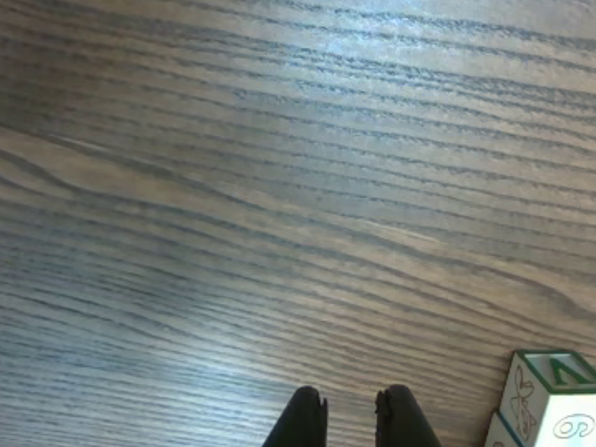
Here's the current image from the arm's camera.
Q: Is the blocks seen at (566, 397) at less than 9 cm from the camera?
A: no
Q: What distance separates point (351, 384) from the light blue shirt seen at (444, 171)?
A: This photo doesn't show any light blue shirt.
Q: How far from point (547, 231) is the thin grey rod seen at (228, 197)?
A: I don't see any thin grey rod in this image.
